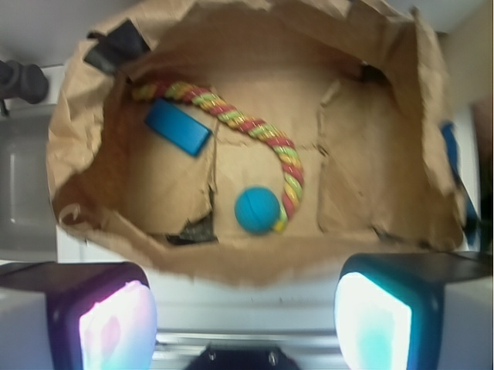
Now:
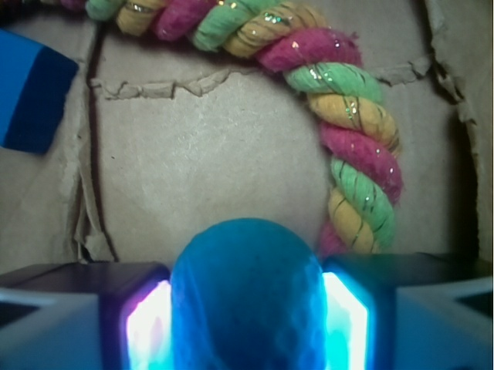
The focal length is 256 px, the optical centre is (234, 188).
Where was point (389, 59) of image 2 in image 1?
[306, 141]
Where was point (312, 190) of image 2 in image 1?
[278, 178]
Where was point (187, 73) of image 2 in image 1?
[245, 140]
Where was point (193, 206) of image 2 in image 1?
[243, 178]
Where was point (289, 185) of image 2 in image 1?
[271, 175]
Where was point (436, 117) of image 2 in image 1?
[318, 160]
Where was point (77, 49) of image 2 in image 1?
[211, 126]
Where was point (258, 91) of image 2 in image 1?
[265, 147]
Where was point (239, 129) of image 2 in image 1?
[259, 157]
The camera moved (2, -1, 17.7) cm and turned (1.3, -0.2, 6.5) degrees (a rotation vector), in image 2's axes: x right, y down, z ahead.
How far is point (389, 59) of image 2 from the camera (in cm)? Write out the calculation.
Same point in image 1: (306, 141)
Lens distortion: too large to triangulate
Depth by eye ≈ 7.2 cm
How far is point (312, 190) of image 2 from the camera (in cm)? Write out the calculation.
Same point in image 1: (278, 178)
Lens distortion: small
With the camera's turn undone = (278, 178) rotated by (-1.3, 0.2, -6.5) degrees = (278, 179)
Parallax in x = 278 − 312 = -34 px
Pixels from centre = 278 − 234 = 44 px
Depth = (focal length × move right − pixels from centre × move ahead) ÷ parallax = (256 × 2 − 44 × 17.7) ÷ (-34) = (512 − 778.8) ÷ (-34) = -266.8 ÷ (-34) = 7.8 cm
